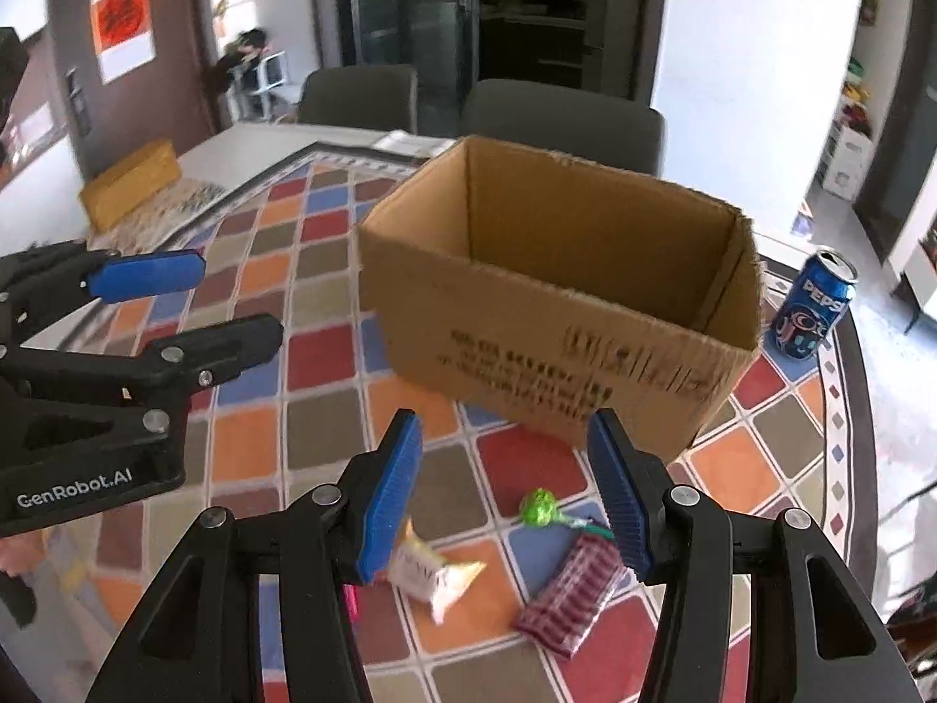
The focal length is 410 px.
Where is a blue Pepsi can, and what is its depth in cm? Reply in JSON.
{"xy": [821, 293], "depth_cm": 28.7}
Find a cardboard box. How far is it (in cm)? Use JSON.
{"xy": [540, 287], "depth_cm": 18.6}
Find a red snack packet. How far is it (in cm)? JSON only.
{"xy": [562, 613], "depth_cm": 19.2}
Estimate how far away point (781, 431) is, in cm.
28.5
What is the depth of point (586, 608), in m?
0.194
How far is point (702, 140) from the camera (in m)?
1.127
